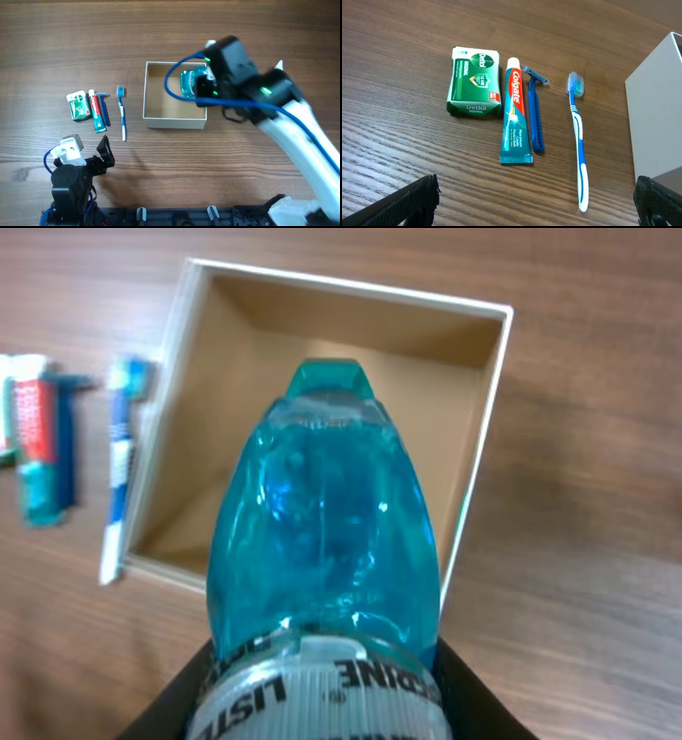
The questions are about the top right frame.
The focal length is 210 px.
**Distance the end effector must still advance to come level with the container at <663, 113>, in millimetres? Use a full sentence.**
The forward distance from the fingertips along the gripper's axis to the container at <663, 113> is 137 millimetres.

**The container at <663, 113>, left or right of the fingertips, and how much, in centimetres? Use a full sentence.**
For the fingers to line up with the container at <663, 113>, the hand should shift 14.3 centimetres right.

